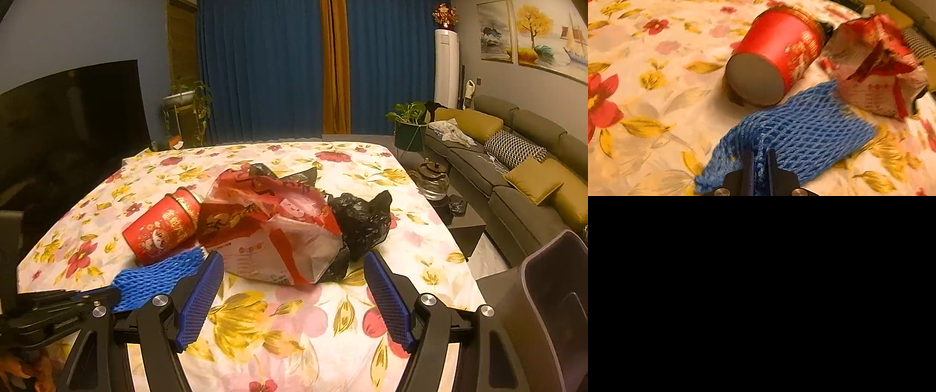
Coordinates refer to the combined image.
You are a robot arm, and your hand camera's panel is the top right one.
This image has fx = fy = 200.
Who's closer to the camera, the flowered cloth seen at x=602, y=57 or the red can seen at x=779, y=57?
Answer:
Should be the red can.
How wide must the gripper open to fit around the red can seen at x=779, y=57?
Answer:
Maybe 56 mm.
